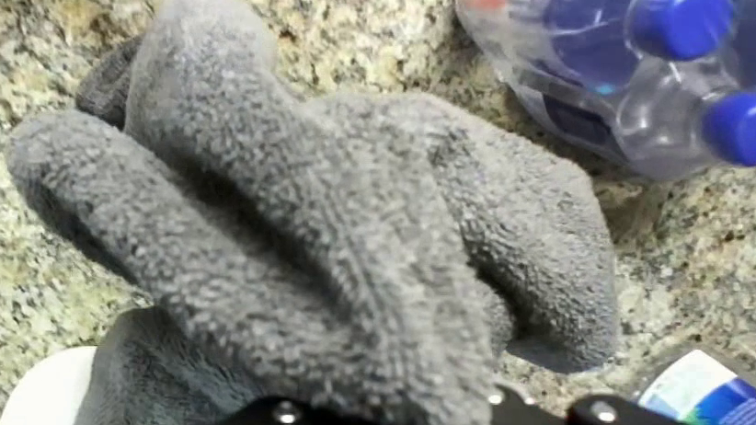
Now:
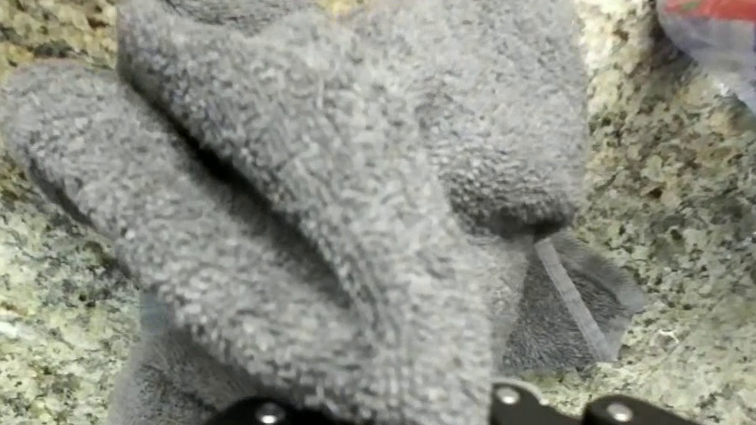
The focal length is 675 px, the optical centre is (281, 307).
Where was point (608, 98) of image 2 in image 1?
[418, 65]
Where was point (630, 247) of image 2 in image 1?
hidden
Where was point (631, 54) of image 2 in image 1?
[437, 35]
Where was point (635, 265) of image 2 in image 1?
hidden
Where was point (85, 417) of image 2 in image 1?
out of view
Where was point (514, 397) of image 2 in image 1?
on the gripper
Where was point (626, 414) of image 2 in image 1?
on the gripper
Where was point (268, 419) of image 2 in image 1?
on the gripper
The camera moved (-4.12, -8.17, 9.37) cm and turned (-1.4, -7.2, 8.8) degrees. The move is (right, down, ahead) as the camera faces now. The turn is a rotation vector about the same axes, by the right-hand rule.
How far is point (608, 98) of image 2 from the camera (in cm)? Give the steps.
Match in image 1: (418, 65)
Lens distortion: small
Without the rotation = (418, 65) rotated by (1.4, 7.2, -8.8) degrees = (468, 13)
Shift in x = 468 - 608 = -140 px
Pixels from centre = 468 - 281 = 187 px
Depth = (focal length * move right - pixels from centre * move ahead) / shift = (675 * (-4.12) - 187 * 9.37) / (-140) = (-2781 - 1752.19) / (-140) = -4533.19 / (-140) = 32.4 cm
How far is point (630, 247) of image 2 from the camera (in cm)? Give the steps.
Match in image 1: hidden, so can't triangulate
Depth ≈ 36.5 cm
